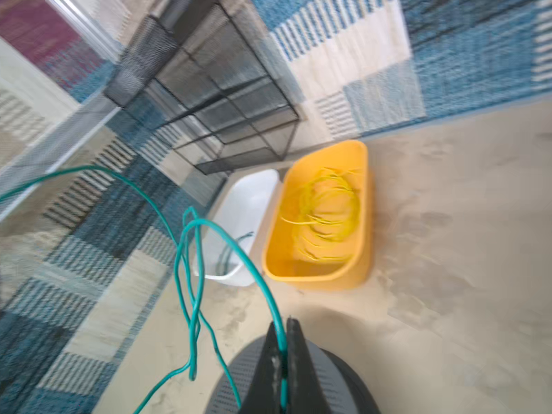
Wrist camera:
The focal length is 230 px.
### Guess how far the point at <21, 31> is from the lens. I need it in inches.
The point at <21, 31> is at a depth of 20.8 in.

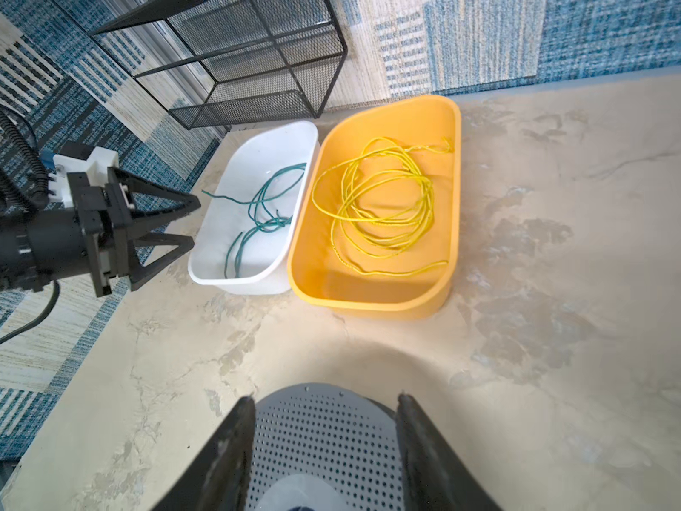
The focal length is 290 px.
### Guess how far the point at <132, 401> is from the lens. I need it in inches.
The point at <132, 401> is at a depth of 15.3 in.

